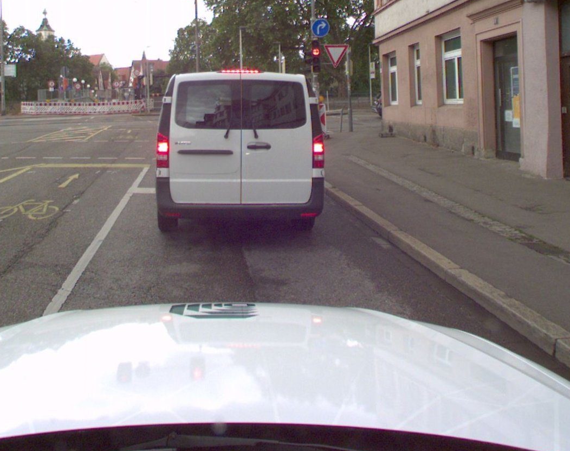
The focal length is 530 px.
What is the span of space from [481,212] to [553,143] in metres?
3.30

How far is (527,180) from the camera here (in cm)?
960

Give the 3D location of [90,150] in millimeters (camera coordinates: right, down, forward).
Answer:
(-5597, -2060, 14392)

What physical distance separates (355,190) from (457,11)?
661 centimetres

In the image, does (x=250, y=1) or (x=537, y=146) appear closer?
(x=537, y=146)

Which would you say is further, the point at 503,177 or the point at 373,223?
the point at 503,177

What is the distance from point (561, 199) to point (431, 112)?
7.29 meters

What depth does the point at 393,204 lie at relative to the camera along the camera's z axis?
750 cm

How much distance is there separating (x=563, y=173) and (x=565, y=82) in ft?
5.03

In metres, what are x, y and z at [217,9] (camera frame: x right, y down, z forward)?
(-5.82, -18.24, 42.57)

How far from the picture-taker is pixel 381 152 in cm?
1379

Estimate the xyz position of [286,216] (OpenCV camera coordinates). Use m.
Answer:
(-0.01, -0.12, 5.74)

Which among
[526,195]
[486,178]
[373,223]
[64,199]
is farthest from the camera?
[486,178]

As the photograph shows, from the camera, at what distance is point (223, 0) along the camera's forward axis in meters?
41.6

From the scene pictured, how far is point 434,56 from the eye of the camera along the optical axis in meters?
14.1

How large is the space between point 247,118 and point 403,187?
4.22 meters

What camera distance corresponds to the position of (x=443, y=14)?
518 inches

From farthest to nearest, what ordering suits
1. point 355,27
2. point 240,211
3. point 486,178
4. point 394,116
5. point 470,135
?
point 355,27 > point 394,116 > point 470,135 > point 486,178 > point 240,211

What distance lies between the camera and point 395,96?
19164 mm

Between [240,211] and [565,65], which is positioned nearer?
[240,211]

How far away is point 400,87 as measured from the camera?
17.3 metres

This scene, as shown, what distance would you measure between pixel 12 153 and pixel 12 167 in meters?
2.75

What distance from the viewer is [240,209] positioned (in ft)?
18.3
